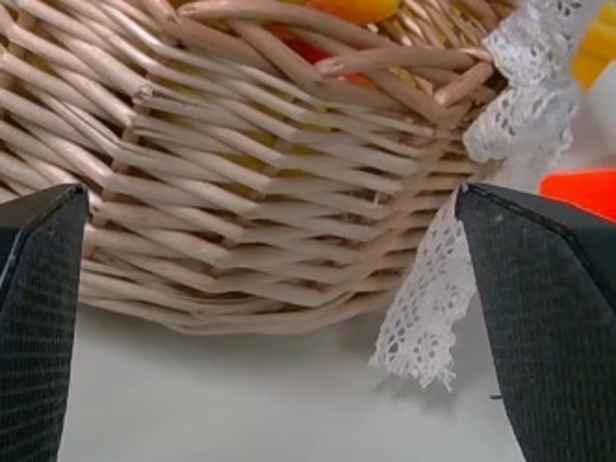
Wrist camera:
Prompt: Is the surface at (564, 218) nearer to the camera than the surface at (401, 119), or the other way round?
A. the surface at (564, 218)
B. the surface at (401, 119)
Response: A. the surface at (564, 218)

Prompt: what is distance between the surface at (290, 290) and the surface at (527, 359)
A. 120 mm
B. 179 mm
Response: A. 120 mm

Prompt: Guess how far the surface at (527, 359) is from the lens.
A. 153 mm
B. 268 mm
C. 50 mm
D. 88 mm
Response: D. 88 mm

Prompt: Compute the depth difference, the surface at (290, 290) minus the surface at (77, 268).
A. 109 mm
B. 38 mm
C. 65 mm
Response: A. 109 mm

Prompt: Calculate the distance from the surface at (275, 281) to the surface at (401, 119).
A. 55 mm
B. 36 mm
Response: A. 55 mm

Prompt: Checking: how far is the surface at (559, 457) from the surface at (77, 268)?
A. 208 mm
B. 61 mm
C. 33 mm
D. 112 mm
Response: B. 61 mm

